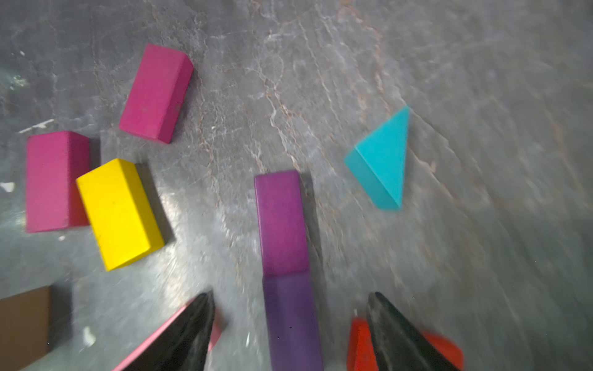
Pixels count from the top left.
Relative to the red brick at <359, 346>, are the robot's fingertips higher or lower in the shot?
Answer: Higher.
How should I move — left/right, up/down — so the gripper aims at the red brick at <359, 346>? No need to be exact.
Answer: Right: 4 centimeters, down: 4 centimeters.
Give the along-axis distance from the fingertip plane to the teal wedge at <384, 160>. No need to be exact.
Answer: 5 centimeters.
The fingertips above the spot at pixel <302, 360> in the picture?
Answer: Yes.
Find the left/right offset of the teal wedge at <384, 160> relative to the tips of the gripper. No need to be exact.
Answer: Right: 5 centimeters.
